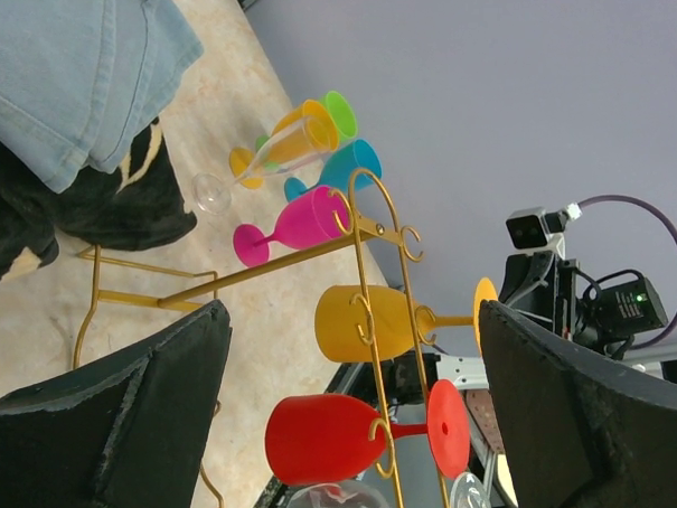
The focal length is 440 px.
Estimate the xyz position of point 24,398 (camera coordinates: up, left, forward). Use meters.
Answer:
(-0.024, 0.051, 0.072)

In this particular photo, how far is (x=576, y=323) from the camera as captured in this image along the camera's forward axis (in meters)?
0.46

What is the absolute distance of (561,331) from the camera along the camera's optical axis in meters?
0.43

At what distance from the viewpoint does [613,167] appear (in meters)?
0.78

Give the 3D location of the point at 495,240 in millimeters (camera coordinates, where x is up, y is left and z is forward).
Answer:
(30, -338, 934)

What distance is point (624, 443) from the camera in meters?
0.07

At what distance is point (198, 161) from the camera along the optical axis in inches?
26.26

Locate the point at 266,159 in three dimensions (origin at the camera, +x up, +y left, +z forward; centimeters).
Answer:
(12.5, 9.4, 58.1)

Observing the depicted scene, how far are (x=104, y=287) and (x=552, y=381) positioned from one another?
0.51 meters

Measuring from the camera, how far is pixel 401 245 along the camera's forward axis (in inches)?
15.01

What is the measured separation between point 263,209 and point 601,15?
64.2 cm

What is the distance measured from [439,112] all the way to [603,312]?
0.54 meters

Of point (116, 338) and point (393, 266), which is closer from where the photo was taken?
point (116, 338)

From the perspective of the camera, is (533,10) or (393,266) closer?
(533,10)

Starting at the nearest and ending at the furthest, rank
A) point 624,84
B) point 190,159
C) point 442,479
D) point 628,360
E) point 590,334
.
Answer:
point 442,479 < point 590,334 < point 190,159 < point 624,84 < point 628,360

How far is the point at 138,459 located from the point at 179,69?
0.45 metres

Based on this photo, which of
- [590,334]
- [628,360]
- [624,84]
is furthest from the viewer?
[628,360]

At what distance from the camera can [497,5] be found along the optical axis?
0.75 meters

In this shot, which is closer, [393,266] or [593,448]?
[593,448]

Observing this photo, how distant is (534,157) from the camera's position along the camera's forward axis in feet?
2.72

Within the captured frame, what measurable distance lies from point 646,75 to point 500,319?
80.0 cm

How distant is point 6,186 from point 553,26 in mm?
804

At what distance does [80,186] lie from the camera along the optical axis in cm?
37.5
